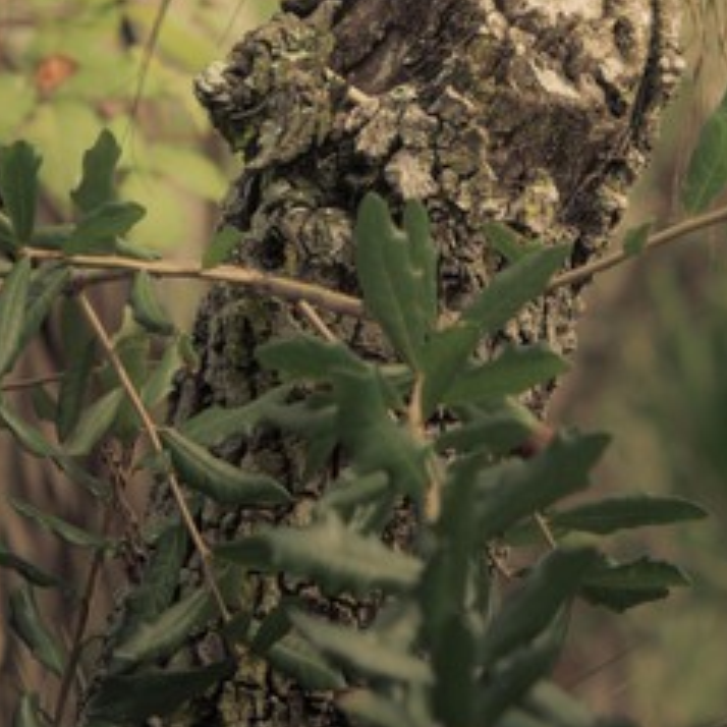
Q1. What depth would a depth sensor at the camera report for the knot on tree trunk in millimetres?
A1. 868 mm

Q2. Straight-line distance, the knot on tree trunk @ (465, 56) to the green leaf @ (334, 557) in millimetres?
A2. 191 mm

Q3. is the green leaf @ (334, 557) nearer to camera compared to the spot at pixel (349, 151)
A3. yep

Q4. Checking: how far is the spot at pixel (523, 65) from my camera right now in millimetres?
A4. 868 mm

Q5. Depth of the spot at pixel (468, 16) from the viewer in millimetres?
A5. 872 mm

